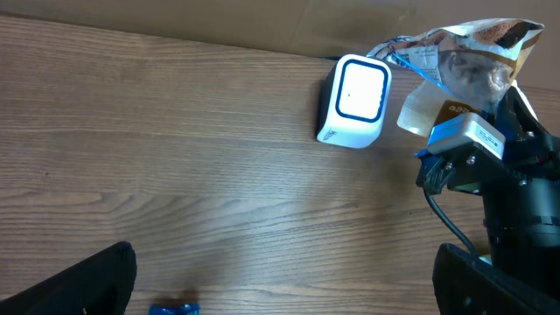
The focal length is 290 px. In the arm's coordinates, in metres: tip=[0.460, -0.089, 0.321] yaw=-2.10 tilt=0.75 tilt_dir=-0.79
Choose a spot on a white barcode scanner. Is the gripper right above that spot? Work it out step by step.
White barcode scanner: at (356, 84)
Going straight down, the gripper lands at: (225, 240)
Gap right in the image ≈ 0.171 m
Gap up in the image ≈ 0.222 m
Image right, in the arm's axes = (cos(yaw), sin(yaw)) = (cos(-2.10), sin(-2.10)) = (-0.505, -0.863)
Image up, in the arm's axes = (-sin(yaw), cos(yaw)) = (0.863, -0.505)
Move = gap right × image right + gap up × image up = 0.171 × (-0.505, -0.863) + 0.222 × (0.863, -0.505) = (0.105, -0.260) m
New position = tip + move = (0.460, -0.089) + (0.105, -0.260) = (0.565, -0.349) m
Length of the move = √(0.105² + (-0.260)²) = 0.280 m
Lined up (within 0.02 m)? 0.280 ≥ 0.02, so no
